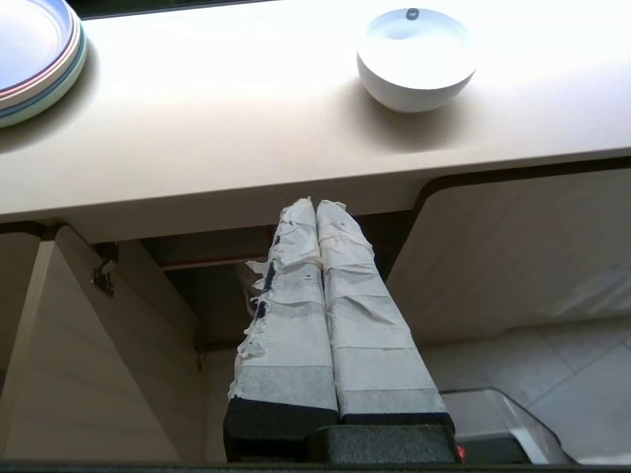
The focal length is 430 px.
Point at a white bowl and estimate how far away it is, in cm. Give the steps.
Location: (414, 51)
Edge pixels: (358, 67), (473, 51)
Size in pixels = √((473 − 358)² + (67 − 51)²) = 116 px
Physical size ≈ 11.4 cm
Distance = focal length × physical size / size in pixels = 430 × 11.4 / 116 = 42.3 cm
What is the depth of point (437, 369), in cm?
119.3
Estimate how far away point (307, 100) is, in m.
0.461
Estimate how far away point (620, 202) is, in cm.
52.5
